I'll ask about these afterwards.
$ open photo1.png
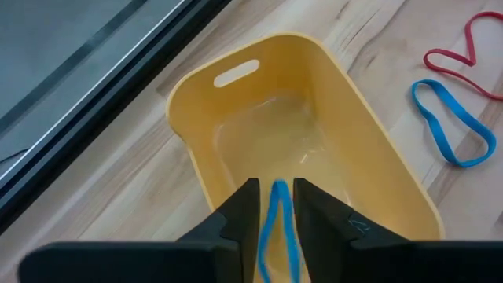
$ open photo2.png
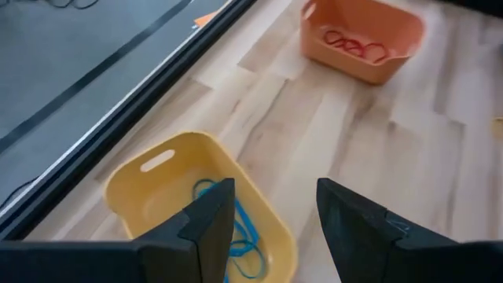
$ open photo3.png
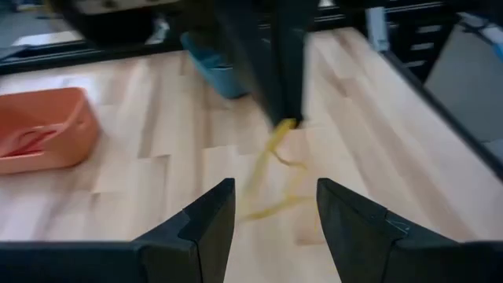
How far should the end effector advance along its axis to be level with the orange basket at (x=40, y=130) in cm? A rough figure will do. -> 26 centimeters
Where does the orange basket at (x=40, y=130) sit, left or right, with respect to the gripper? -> left
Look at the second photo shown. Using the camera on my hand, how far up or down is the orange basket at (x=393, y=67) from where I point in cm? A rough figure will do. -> 4 centimeters up
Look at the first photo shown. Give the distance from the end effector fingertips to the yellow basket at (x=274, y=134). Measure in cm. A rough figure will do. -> 9 centimeters
